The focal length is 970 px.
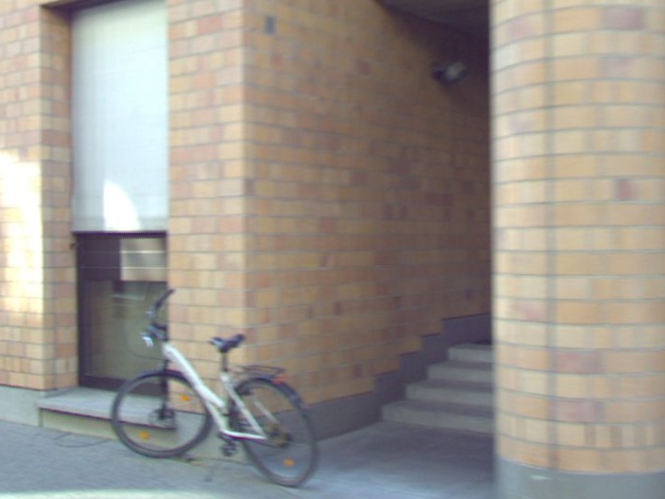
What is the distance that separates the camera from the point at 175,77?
6893 millimetres

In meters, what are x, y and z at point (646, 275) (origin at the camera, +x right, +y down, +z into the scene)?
(1.60, 0.12, 5.07)

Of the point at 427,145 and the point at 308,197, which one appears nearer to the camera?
the point at 308,197

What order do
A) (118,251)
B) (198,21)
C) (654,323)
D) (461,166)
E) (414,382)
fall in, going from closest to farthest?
(654,323) → (198,21) → (118,251) → (414,382) → (461,166)

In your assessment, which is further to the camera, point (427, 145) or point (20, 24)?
point (427, 145)

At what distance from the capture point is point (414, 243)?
8406 mm

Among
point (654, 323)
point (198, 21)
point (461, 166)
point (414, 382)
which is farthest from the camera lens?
point (461, 166)

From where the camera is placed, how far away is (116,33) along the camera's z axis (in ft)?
25.3

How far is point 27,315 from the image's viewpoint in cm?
798

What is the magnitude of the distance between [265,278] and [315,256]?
58 centimetres

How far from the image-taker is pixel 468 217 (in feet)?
30.3

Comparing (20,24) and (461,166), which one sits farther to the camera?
(461,166)

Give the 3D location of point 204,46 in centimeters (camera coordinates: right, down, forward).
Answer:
(-90, -139, 673)

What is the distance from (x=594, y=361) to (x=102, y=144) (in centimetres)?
446

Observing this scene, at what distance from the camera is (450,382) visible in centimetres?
845

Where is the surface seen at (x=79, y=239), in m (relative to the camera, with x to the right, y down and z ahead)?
(-2.15, -0.08, 8.12)

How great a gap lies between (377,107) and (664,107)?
3.15m

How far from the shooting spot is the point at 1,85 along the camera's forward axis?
813cm

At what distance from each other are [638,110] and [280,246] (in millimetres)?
2746

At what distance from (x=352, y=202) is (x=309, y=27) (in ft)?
4.46

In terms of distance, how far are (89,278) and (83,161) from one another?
0.95m

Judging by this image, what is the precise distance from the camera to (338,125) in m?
7.48

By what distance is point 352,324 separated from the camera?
300 inches
